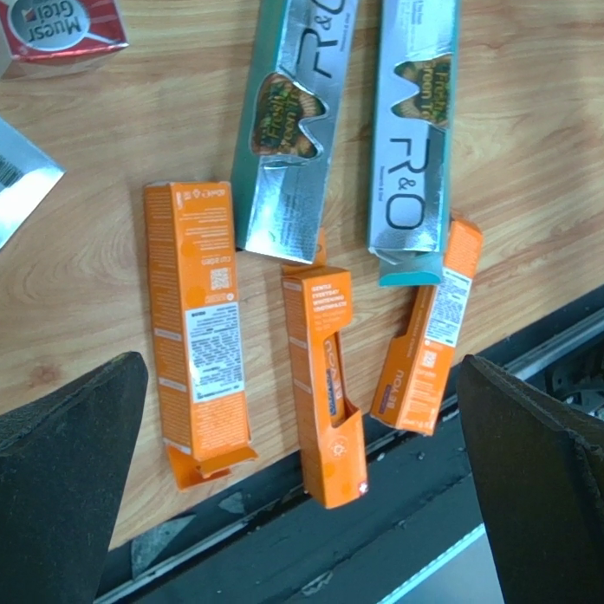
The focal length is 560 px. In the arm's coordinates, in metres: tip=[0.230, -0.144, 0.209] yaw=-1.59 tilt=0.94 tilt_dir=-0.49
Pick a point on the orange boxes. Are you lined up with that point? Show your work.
Orange boxes: pixel (197, 324)
Spot straight below the gripper: (117, 307)
Offset right in the picture ≈ 0.035 m
Offset up in the picture ≈ -0.008 m
Picture right, in the arm's axes = (cos(yaw), sin(yaw)) = (cos(-1.59), sin(-1.59)) = (-0.019, -1.000)
Picture up, in the arm's axes = (-sin(yaw), cos(yaw)) = (1.000, -0.019)
Move = offset right × picture right + offset up × picture up = 0.035 × (-0.019, -1.000) + (-0.008) × (1.000, -0.019) = (-0.009, -0.035) m
Target = tip + move = (0.230, -0.144) + (-0.009, -0.035) = (0.221, -0.179) m
Length of the move = √((-0.009)² + (-0.035)²) = 0.036 m
Lined up (within 0.02 m)? 0.036 ≥ 0.02, so no
